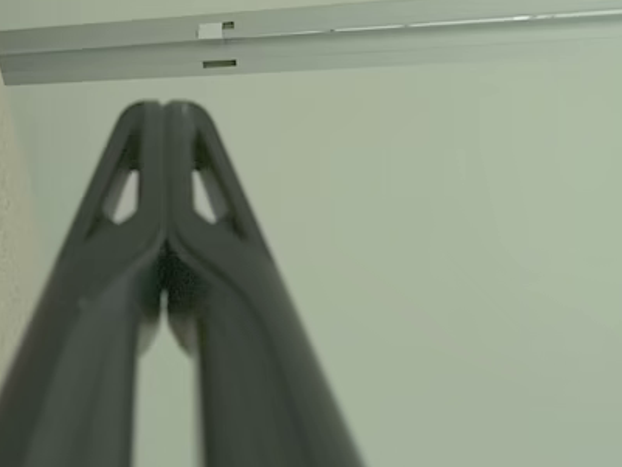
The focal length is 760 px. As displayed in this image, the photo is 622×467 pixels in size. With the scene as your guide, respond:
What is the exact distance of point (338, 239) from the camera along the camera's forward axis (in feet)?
3.135

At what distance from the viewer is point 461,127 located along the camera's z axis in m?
0.867

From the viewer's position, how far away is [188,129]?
3.63 inches

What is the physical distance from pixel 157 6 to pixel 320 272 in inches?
16.08

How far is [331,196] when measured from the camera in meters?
0.912

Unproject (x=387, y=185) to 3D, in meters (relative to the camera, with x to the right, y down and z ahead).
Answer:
(0.084, -0.058, 0.910)

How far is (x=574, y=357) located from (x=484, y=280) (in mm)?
171

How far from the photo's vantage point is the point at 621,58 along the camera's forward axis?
0.830m

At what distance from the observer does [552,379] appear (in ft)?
3.658

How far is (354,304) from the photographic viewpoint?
40.63 inches

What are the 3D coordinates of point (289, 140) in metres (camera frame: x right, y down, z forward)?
(-0.022, -0.103, 0.852)

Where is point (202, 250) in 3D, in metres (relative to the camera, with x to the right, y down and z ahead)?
(-0.010, 0.002, 0.075)

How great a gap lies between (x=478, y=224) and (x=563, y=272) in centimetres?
13.3

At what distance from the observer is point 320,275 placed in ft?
3.252

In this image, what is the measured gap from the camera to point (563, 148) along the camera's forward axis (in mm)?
899
